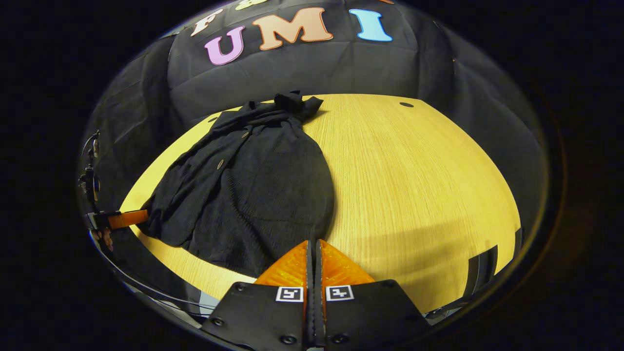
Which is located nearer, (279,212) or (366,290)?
(366,290)

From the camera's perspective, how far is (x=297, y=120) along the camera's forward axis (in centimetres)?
31.3

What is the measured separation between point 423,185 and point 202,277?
296 millimetres

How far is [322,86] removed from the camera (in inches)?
23.90

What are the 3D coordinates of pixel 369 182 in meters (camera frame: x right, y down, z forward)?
(0.077, -0.012, 0.186)

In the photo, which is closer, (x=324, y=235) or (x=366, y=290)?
(x=366, y=290)

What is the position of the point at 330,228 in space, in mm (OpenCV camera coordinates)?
(23, 42, 152)

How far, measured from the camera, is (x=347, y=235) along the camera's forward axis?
0.473 ft

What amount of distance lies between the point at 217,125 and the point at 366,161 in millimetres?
368

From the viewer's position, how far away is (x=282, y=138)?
0.919ft

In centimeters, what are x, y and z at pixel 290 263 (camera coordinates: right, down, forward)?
(-1.2, 5.8, 10.2)

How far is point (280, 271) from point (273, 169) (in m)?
0.162

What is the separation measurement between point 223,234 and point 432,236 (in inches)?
8.81

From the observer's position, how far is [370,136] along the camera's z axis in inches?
10.41

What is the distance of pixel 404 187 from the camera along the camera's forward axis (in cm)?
17.1

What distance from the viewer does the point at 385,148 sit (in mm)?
233

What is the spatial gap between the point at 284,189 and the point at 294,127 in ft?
0.566

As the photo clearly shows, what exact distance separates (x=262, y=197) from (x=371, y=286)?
0.516ft

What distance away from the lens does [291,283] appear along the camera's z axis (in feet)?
0.254

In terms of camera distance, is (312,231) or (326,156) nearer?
(312,231)

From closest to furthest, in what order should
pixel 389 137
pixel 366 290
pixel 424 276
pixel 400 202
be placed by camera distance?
pixel 366 290
pixel 424 276
pixel 400 202
pixel 389 137

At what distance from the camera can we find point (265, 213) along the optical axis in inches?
6.70

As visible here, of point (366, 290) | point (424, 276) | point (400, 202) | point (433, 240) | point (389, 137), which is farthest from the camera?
point (389, 137)
